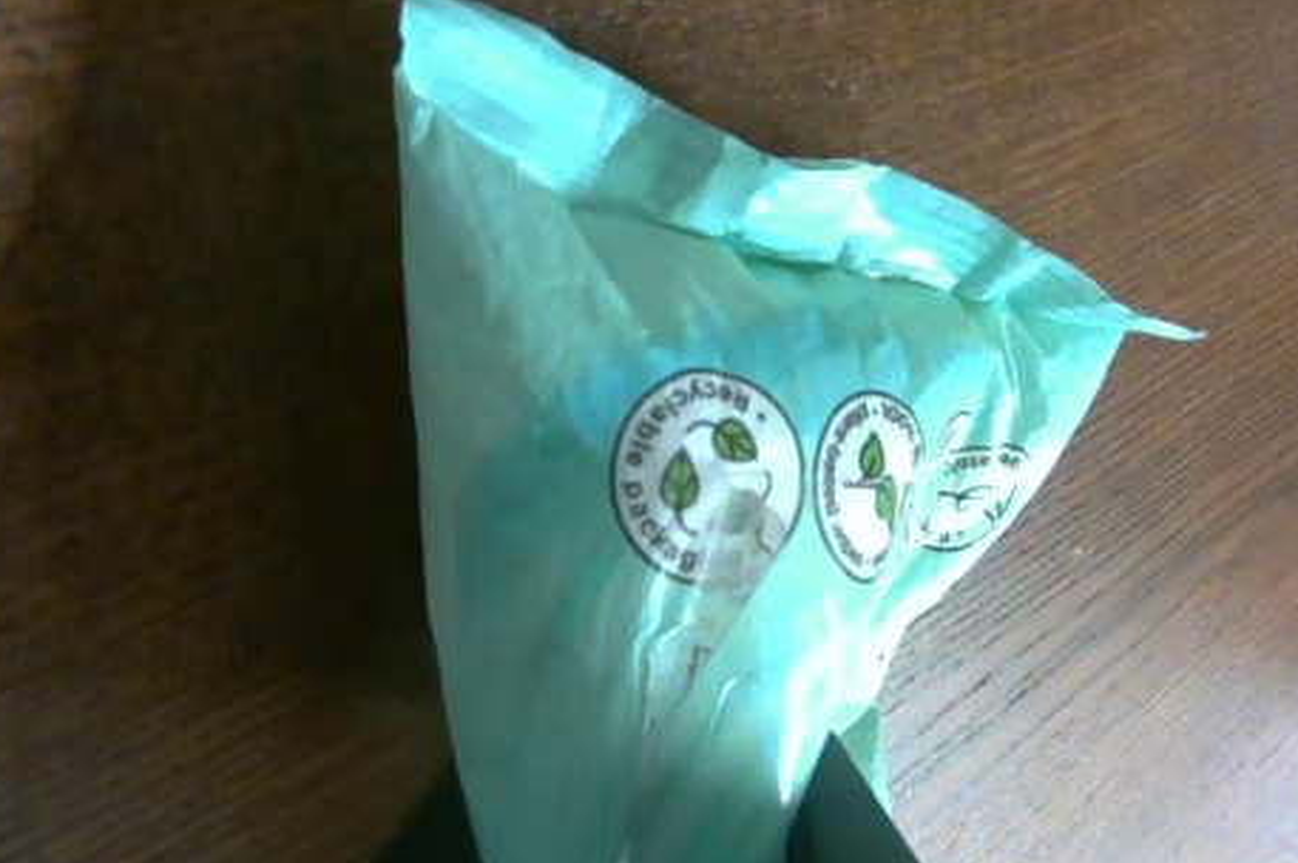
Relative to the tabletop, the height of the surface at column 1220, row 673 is 0.0 cm.
